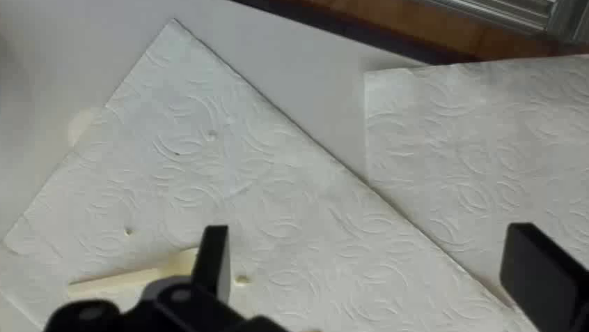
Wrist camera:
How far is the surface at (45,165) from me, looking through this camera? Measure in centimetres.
About 42.3 cm.

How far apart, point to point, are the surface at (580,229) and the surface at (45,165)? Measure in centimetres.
Estimated: 42.9 cm.

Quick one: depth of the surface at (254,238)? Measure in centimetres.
Close to 41.4 cm.

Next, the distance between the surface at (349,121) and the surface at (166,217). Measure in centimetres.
Around 16.9 cm, point to point.

